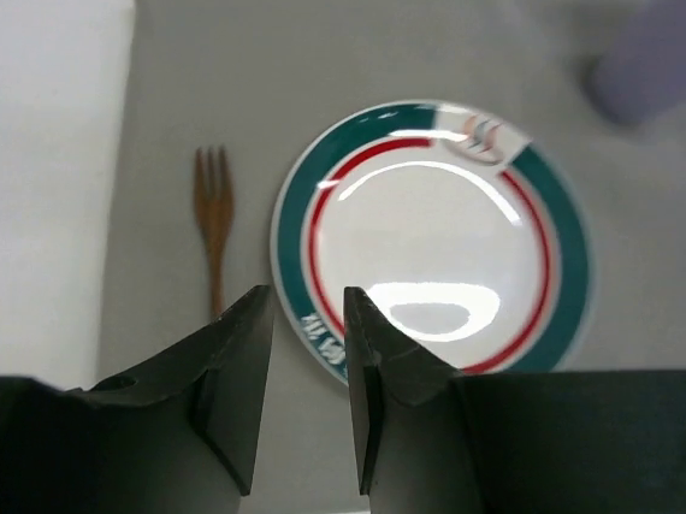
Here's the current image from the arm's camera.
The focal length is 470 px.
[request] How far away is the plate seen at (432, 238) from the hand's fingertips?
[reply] ~6.8 inches
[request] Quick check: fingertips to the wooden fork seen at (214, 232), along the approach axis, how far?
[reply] ~4.0 inches
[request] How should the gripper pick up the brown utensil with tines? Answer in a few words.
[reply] Grip it gently by the handle
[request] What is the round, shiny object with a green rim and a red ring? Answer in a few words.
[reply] A plate
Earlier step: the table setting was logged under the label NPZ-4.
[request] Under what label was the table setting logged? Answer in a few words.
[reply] NPZ-4
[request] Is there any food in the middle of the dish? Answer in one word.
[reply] No
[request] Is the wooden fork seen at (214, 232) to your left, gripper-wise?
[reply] yes
